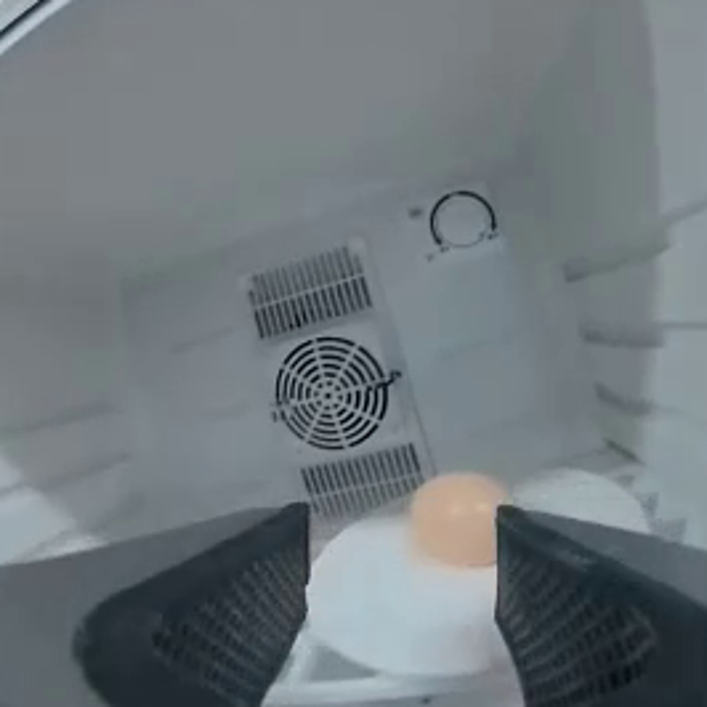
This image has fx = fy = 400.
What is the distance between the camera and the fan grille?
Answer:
0.275 m
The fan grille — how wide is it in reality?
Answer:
0.083 m
